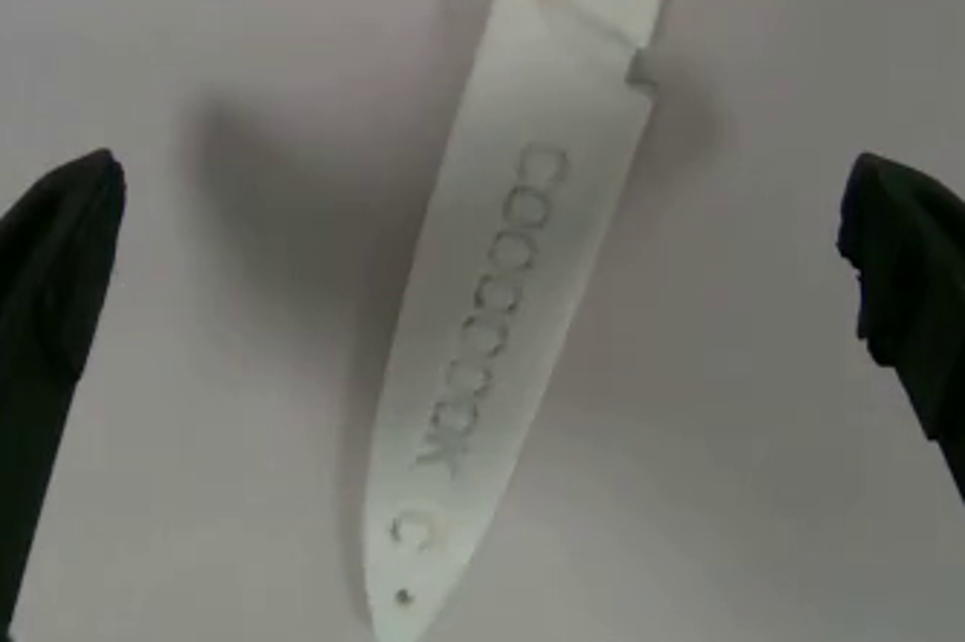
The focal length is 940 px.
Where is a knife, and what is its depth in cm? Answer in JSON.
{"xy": [559, 93], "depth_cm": 14.6}
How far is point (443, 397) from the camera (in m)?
0.16
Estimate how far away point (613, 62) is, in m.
0.15
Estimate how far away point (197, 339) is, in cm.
17.0
